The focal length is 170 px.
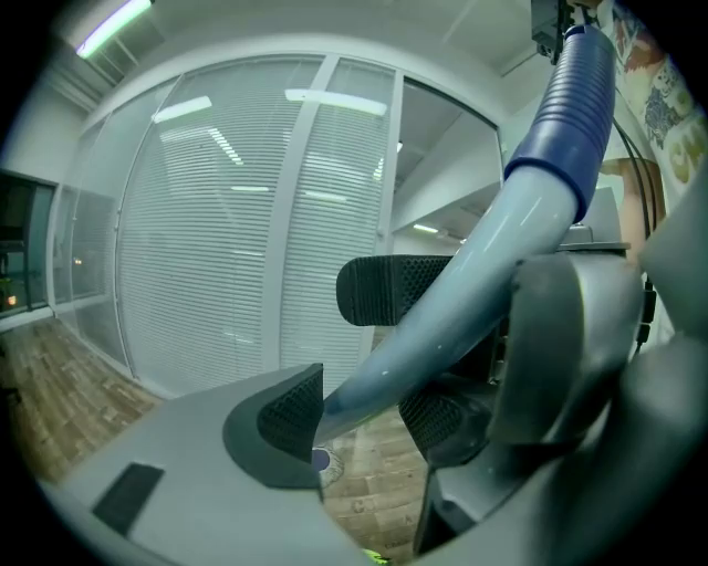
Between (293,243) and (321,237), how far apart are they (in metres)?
0.127

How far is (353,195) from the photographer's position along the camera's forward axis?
728 millimetres

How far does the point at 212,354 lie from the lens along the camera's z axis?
677 mm

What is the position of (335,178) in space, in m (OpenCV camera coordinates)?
(-0.105, -0.489, 0.704)

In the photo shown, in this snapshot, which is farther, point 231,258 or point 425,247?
point 425,247

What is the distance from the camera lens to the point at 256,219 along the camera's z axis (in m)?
0.653

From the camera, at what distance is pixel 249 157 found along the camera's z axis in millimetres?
609

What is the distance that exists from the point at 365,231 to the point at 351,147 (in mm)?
443

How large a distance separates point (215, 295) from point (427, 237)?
5.648m

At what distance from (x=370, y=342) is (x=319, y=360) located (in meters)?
0.276

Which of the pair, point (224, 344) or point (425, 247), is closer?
point (224, 344)

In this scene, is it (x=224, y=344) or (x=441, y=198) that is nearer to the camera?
(x=224, y=344)

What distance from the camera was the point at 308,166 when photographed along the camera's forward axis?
0.671 m

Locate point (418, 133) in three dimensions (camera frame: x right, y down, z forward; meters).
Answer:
(1.079, -2.682, 2.294)

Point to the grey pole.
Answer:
(466, 297)

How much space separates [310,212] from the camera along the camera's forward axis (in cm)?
70.3

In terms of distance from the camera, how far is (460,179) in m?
1.991

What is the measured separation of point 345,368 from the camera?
2.689 ft
